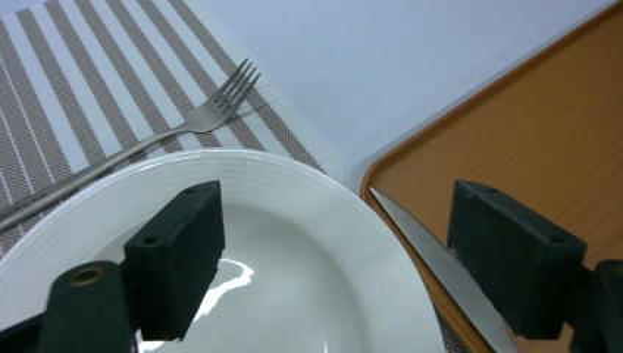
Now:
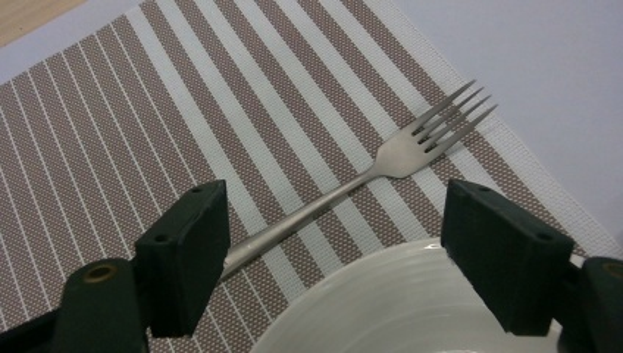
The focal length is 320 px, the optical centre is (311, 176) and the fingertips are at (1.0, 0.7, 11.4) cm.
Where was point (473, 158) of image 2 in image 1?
[259, 118]
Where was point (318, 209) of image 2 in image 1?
[133, 153]
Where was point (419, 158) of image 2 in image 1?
[218, 117]
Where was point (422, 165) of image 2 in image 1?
[220, 123]
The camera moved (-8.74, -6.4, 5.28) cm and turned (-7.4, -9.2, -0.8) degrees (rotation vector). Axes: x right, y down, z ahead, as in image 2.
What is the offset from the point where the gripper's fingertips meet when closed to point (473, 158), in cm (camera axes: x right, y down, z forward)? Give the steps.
Same point in image 1: (259, 118)
Lens distortion: small
With the camera's turn undone = (259, 118) rotated by (7.4, 9.2, 0.8) degrees = (311, 75)
Disparity in x = 311 - 473 = -162 px
Pixels from centre = 311 - 311 = 0 px
Depth = (focal length * move right - pixels from centre * move ahead) / disparity = (320 * (-8.74) - 0 * 5.28) / (-162) = (-2796.8 - 0) / (-162) = -2796.8 / (-162) = 17.3 cm
Right of the camera = (x - centre x) * depth / focal length = (473 - 311) * 17.3 / 320 = 8.8 cm
Down from the camera = (y - centre y) * depth / focal length = (158 - 176) * 17.3 / 320 = -1.0 cm
From the fingertips = (right, down, depth) - fingertips = (8.8, -1.0, 17.3) - (1.0, 0.7, 11.4) = (7.8, -1.7, 5.9) cm
Would the fingertips close on that exact spot? no
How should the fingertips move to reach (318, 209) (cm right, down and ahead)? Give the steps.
Same point in image 1: (133, 153)
Lens distortion: small
With the camera's turn undone = (133, 153) rotated by (7.4, 9.2, 0.8) degrees = (193, 112)
Disparity in x = 193 - 318 = -125 px
Pixels from centre = 193 - 311 = -118 px
Depth = (focal length * move right - pixels from centre * move ahead) / disparity = (320 * (-8.74) - (-118) * 5.28) / (-125) = (-2796.8 - (-623.04)) / (-125) = -2173.76 / (-125) = 17.4 cm
Right of the camera = (x - centre x) * depth / focal length = (318 - 311) * 17.4 / 320 = 0.4 cm
Down from the camera = (y - centre y) * depth / focal length = (209 - 176) * 17.4 / 320 = 1.8 cm
From the fingertips = (right, down, depth) - fingertips = (0.4, 1.8, 17.4) - (1.0, 0.7, 11.4) = (-0.6, 1.1, 6.0) cm
Would the fingertips close on that exact spot? no
